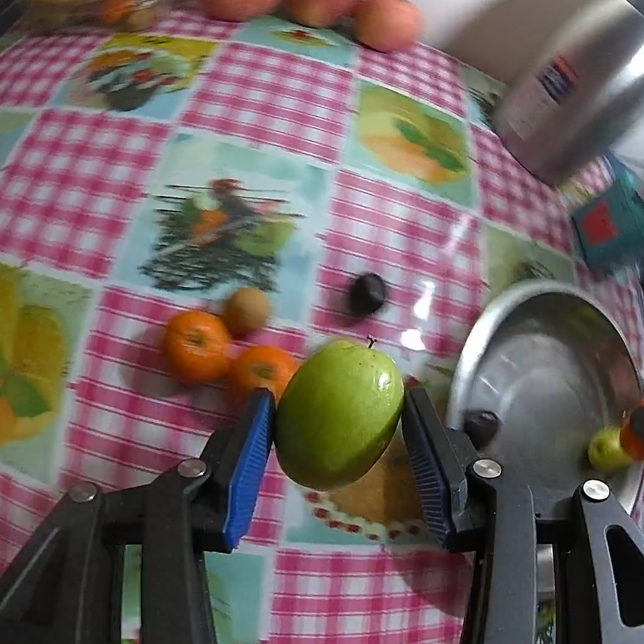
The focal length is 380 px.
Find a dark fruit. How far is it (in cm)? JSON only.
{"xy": [368, 292], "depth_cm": 21.2}
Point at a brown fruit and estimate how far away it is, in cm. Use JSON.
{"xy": [246, 309], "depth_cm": 18.8}
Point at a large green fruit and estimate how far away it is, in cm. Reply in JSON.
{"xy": [340, 415], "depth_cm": 10.2}
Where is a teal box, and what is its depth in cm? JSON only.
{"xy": [616, 228], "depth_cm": 27.9}
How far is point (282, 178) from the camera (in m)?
0.246
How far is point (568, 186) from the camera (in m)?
0.362
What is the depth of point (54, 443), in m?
0.150
